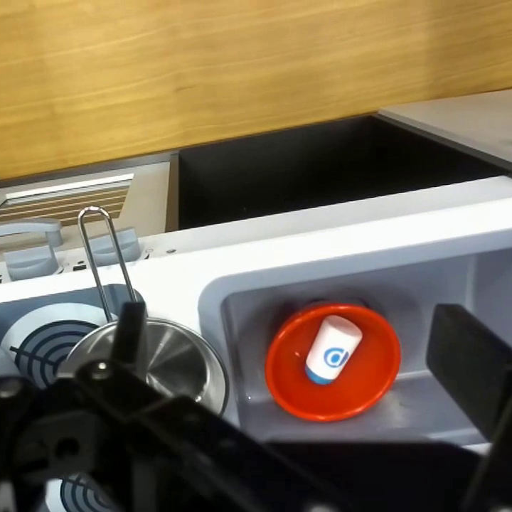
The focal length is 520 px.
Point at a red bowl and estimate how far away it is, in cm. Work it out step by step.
Pixel: (318, 402)
Endpoints: (265, 362), (400, 362)
Span in the image = 400 - 265 = 135 px
Physical span ≈ 11.2 cm
Distance from the camera = focal length * physical span / span in the image = 520 * 11.2 / 135 = 43.1 cm
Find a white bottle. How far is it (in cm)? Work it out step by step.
Pixel: (338, 338)
Endpoints: (313, 342), (348, 359)
Span in the image = sqrt((348 - 313)^2 + (359 - 342)^2) = 39 px
Physical span ≈ 3.2 cm
Distance from the camera = focal length * physical span / span in the image = 520 * 3.2 / 39 = 42.7 cm
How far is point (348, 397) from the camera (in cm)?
44.6
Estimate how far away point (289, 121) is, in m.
0.83
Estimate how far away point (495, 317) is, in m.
0.43
